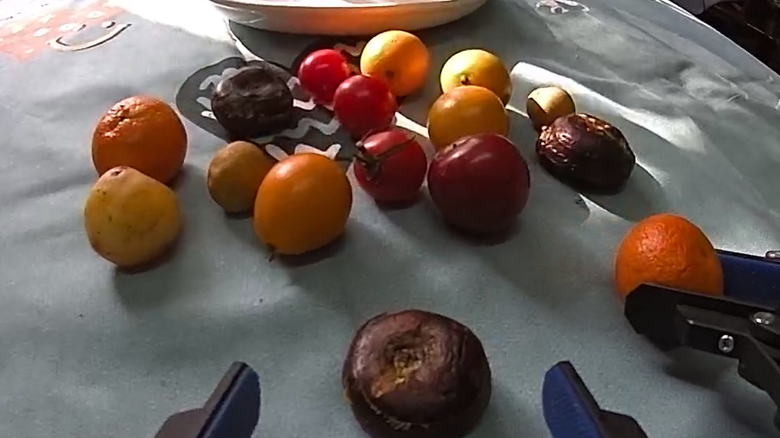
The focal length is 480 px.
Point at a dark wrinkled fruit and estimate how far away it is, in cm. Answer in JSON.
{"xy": [416, 379], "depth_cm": 12.3}
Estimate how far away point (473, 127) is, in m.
0.197
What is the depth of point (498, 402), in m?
0.138
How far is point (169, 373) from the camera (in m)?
0.138
